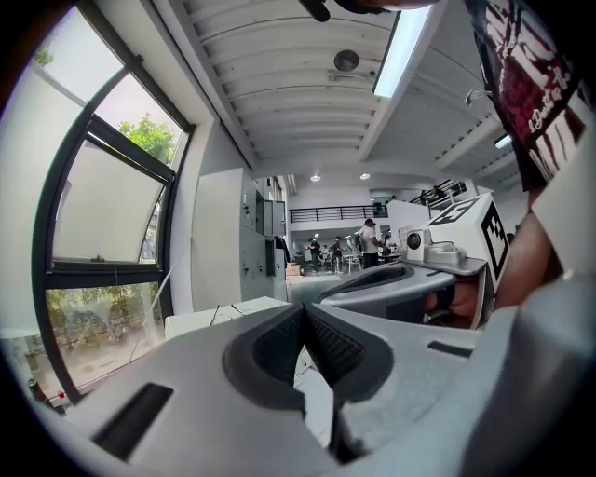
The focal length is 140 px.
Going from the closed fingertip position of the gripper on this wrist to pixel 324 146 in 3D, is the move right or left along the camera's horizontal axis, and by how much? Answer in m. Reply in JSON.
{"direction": "right", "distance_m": 0.394}

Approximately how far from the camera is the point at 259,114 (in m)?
1.401

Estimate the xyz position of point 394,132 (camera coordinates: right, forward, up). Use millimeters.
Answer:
(1486, 1677, 1627)

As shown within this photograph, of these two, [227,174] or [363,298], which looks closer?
[363,298]

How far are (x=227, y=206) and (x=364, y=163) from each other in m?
2.330

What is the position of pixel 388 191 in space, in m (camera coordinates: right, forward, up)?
(3.564, 4.991, 1.778)

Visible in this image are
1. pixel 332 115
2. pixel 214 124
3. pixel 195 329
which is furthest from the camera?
pixel 332 115

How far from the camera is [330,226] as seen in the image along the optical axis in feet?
17.007

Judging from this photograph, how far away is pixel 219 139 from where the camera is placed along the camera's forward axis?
124.5 cm

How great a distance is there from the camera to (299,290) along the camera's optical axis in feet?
11.228

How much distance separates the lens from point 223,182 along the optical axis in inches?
37.73

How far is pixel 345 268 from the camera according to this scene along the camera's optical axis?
5183 millimetres

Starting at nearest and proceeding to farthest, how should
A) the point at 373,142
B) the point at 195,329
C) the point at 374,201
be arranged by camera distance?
the point at 195,329, the point at 373,142, the point at 374,201

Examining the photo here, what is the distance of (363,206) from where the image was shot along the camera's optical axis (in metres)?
5.113

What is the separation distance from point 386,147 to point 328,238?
362.5 cm

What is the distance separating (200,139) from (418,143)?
10.687ft

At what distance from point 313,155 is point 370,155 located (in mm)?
1044

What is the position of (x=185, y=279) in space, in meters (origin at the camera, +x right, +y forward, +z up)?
(-0.863, 0.861, -0.336)

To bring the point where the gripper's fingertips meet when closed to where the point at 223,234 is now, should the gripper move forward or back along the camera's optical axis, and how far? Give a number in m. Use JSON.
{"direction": "forward", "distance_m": 0.788}

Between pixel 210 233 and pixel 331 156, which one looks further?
pixel 331 156

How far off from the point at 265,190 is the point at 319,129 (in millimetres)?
1863

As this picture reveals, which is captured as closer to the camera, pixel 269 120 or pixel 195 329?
pixel 195 329

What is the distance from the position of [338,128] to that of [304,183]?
12.445 ft

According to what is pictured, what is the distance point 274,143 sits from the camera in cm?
195.0

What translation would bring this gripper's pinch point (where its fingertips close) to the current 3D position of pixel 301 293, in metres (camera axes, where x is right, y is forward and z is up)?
(0.014, 3.078, -1.313)

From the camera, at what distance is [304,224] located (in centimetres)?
524.7

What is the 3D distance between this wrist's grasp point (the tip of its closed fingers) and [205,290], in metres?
1.056
